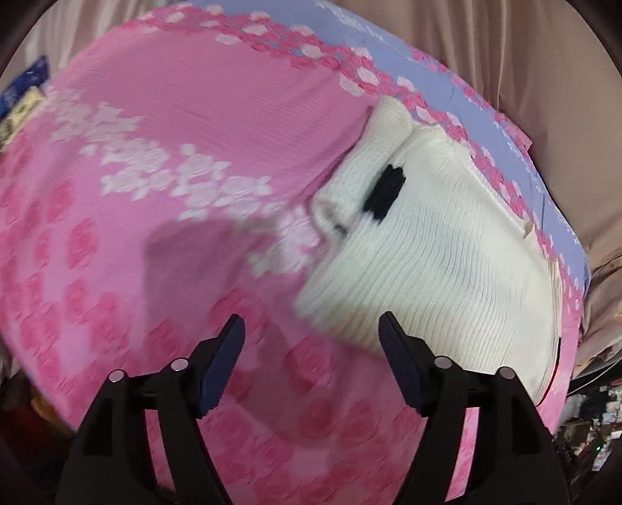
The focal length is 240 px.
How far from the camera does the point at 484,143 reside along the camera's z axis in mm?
311

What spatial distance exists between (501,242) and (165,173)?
0.361 meters

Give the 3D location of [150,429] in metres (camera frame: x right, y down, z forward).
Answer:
(-0.104, 0.114, 0.097)

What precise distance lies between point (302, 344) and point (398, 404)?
98 millimetres

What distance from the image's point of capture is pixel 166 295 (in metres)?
0.126

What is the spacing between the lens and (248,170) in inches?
6.42

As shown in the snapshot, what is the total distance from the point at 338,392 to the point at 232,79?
0.289 metres

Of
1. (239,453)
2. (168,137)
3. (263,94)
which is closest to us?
(239,453)

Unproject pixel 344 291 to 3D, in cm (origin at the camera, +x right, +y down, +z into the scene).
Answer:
(2.3, 2.6, 15.9)

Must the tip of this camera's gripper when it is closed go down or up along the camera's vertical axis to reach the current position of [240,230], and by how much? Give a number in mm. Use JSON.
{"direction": "up", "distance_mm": 49}

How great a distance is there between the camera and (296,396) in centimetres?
13.6

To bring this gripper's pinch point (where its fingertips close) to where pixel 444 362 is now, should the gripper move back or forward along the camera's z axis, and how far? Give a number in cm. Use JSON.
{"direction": "back", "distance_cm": 5.9}

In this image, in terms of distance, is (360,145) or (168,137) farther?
(360,145)

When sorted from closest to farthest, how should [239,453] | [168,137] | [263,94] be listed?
[239,453]
[168,137]
[263,94]

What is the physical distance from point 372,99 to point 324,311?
24.0cm

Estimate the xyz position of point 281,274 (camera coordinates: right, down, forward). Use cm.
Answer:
(-1.9, 1.3, 15.3)

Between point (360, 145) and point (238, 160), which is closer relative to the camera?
point (238, 160)

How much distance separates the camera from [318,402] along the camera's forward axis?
13.9cm

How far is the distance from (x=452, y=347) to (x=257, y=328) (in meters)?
0.162

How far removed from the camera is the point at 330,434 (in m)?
0.135

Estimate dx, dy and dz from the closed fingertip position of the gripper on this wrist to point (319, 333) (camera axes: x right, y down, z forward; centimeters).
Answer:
(0.6, 1.7, 2.1)

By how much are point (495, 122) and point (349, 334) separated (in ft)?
1.693

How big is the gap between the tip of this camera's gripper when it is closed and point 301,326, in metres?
0.023

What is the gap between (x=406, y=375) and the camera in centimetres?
7.9

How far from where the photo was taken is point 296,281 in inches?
6.09

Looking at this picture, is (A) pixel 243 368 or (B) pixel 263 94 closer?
(A) pixel 243 368

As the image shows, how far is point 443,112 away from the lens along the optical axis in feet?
0.944
